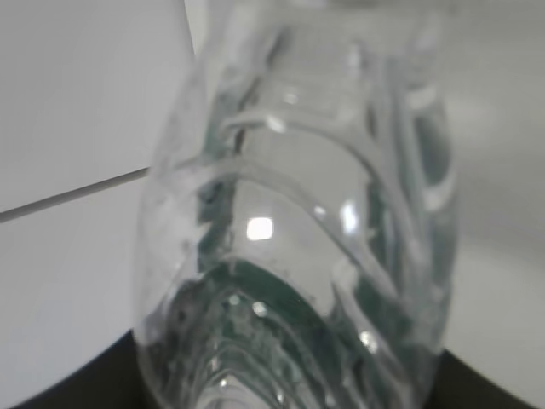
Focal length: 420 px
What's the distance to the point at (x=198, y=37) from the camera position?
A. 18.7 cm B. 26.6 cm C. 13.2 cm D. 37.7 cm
D. 37.7 cm
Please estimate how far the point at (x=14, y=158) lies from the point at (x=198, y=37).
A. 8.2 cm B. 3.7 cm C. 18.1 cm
C. 18.1 cm
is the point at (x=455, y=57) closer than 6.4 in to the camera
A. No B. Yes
A. No
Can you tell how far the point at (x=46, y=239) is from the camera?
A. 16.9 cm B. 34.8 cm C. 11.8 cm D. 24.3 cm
B. 34.8 cm
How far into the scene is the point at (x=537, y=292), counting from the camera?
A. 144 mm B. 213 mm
B. 213 mm
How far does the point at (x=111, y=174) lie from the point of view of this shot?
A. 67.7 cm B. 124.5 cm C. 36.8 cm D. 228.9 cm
C. 36.8 cm
